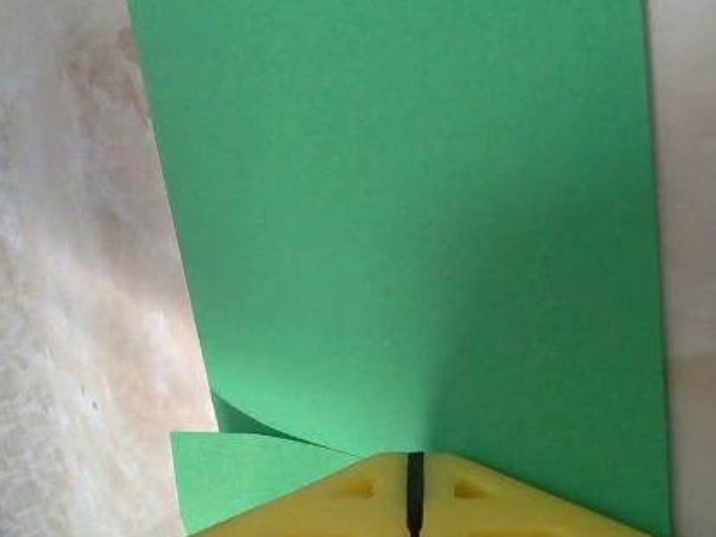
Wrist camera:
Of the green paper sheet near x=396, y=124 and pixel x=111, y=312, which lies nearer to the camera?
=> The green paper sheet near x=396, y=124.
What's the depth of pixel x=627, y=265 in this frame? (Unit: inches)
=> ~2.6 in.
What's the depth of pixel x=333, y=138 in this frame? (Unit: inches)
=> ~3.8 in.
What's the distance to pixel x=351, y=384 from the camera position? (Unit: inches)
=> ~4.2 in.
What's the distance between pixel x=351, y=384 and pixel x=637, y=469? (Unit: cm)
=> ~4.8 cm.
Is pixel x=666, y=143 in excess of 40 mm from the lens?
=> Yes.
